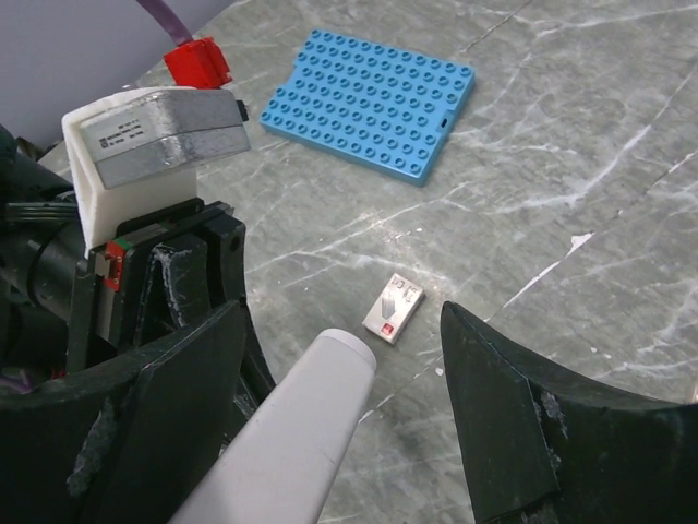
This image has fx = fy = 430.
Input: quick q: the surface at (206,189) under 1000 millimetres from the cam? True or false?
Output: True.
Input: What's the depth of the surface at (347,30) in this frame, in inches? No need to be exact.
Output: About 19 inches.
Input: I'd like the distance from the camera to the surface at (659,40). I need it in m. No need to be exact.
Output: About 0.40 metres.
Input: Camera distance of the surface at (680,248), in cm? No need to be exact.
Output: About 34 centimetres.
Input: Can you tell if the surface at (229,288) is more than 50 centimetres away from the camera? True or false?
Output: False.
